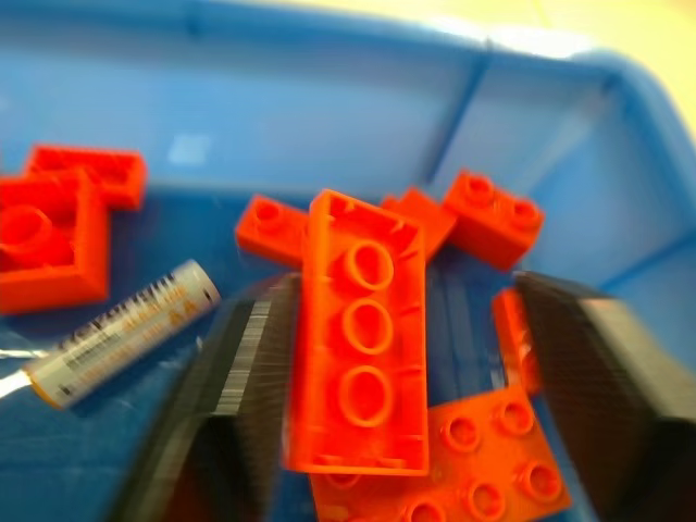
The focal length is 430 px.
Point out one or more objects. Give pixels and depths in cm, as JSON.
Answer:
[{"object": "battery", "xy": [120, 332], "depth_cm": 11.5}, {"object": "long orange brick", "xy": [365, 336], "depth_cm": 10.1}]

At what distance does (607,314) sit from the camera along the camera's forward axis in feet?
0.229

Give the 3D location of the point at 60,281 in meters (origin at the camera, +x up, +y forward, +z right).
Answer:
(-0.006, 0.115, -0.076)

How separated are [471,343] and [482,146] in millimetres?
67

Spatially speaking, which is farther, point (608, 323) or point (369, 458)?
point (369, 458)

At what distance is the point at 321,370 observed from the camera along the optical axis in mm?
93

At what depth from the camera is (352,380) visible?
3.67 inches

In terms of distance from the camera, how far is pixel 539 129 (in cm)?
14.1

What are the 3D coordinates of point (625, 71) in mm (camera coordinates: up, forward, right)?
(54, 120, 80)

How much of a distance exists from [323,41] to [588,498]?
115 mm

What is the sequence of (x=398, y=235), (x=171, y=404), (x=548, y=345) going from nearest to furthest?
(x=171, y=404) → (x=548, y=345) → (x=398, y=235)

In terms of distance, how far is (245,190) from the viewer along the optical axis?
0.151m

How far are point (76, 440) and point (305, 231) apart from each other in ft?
0.275

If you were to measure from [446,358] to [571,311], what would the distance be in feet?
0.219

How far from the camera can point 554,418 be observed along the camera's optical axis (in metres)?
0.085

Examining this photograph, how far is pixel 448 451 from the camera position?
104 millimetres

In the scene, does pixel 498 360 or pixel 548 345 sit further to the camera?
pixel 498 360

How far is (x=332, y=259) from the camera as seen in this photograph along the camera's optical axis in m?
0.109
